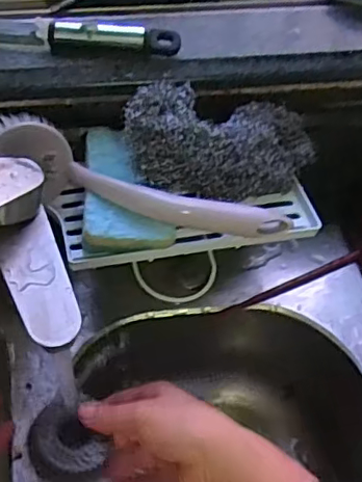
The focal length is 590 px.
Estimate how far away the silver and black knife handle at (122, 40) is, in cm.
47.1
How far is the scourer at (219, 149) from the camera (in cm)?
47.7
